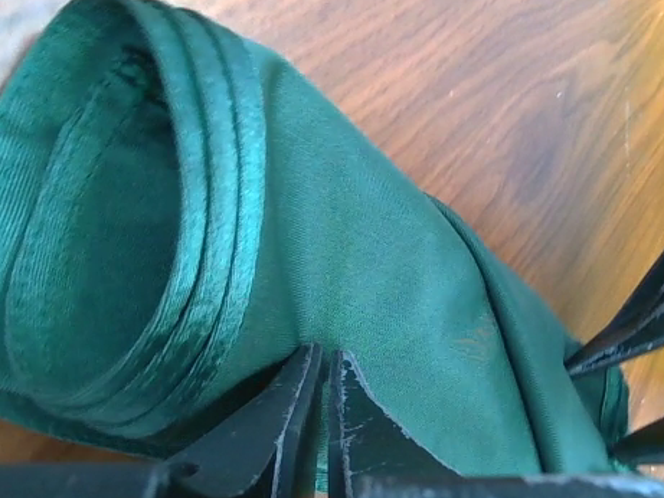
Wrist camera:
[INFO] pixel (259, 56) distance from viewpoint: 0.13 meters
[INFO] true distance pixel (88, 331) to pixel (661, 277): 0.20 meters
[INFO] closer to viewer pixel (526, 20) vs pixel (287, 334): Pixel (287, 334)
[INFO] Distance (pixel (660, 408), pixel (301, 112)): 0.30 meters
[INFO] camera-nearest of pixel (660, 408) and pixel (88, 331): Pixel (88, 331)
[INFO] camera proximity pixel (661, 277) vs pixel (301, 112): Pixel (301, 112)
